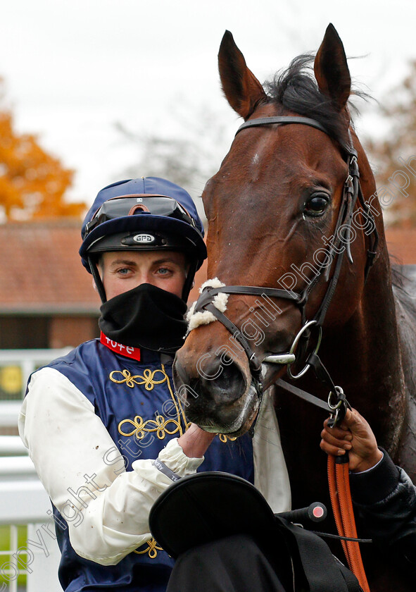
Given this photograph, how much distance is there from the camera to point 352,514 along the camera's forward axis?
4.58 meters

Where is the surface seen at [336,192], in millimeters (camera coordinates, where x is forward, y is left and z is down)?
(4465, -421, -341)

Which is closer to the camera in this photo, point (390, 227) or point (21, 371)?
point (21, 371)

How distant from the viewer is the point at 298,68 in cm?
488

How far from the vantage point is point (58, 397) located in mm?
4379

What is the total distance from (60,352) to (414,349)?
17958 millimetres

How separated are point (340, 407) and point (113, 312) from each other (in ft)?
3.16

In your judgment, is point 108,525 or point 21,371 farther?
point 21,371

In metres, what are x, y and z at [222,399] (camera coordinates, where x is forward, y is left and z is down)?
(3.63, -0.04, 0.28)

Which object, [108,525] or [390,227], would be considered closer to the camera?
[108,525]

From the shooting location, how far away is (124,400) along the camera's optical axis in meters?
4.67

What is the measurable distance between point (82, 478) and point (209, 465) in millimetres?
677

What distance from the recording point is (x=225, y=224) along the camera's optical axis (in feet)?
13.7

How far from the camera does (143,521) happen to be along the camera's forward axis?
12.9ft

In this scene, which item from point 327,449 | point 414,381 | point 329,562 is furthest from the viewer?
point 414,381

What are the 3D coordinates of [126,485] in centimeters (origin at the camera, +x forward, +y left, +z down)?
(396, 24, 55)

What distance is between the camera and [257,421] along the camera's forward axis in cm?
508

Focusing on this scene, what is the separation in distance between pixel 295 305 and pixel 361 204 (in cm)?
71

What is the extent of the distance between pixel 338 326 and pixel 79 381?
0.92 m

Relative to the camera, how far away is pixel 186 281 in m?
5.32

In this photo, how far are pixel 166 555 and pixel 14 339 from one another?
3928 centimetres

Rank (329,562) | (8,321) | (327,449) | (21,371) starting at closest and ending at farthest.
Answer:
(329,562)
(327,449)
(21,371)
(8,321)

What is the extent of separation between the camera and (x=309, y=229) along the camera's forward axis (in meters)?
4.23
